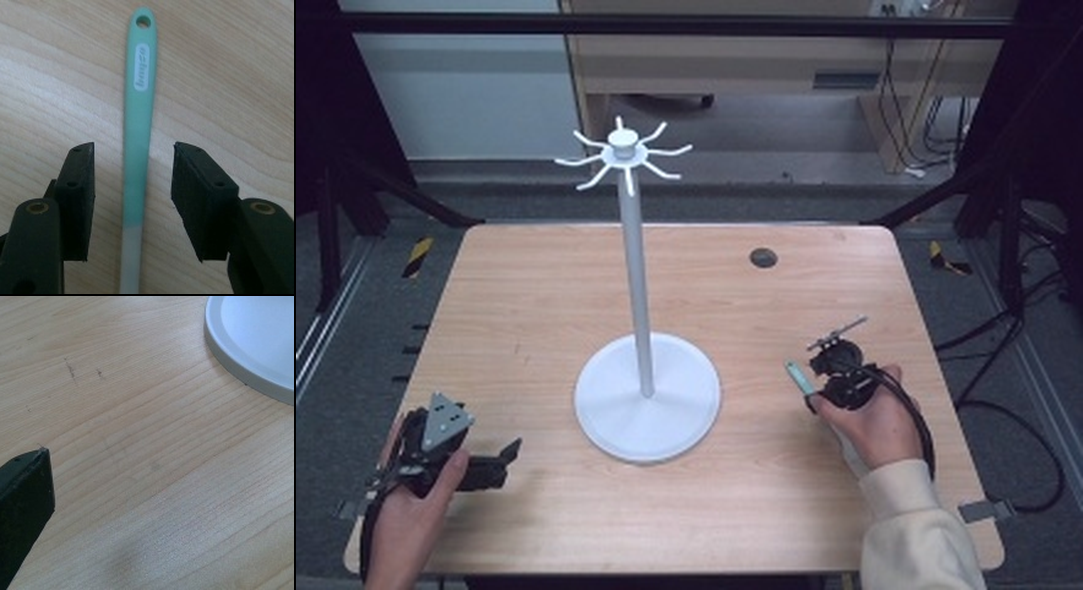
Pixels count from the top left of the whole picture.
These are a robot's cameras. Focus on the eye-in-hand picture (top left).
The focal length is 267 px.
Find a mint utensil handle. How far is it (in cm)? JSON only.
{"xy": [137, 111], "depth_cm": 13.2}
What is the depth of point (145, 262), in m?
0.13
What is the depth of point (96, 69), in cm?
13.8
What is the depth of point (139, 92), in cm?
13.3
